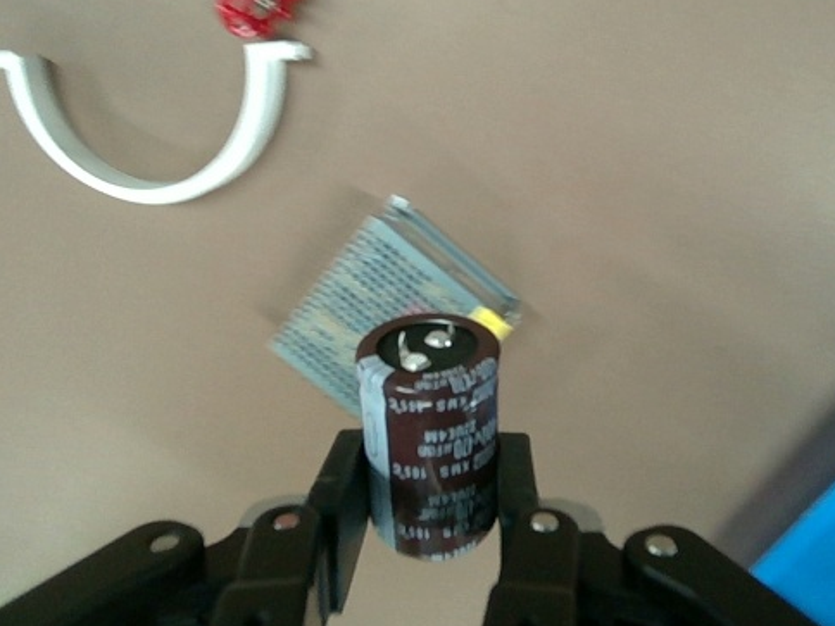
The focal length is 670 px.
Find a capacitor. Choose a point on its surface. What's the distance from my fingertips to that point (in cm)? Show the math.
Where the fingertips would meet: at (431, 492), depth: about 16.4 cm
Capacitor: at (428, 433), depth: about 13.2 cm
Forward = object depth - fingertip depth = 13.2 - 16.4 = -3.2 cm
Right of the fingertips: about 0.2 cm
Down from the fingertips: about -2.4 cm
Straight-line distance = sqrt(forward^2 + right^2 + down^2) = sqrt((-3.2)^2 + 0.2^2 + (-2.4)^2) = 4.0 cm
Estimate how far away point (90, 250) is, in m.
0.45
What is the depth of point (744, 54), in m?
0.36
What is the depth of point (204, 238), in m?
0.43
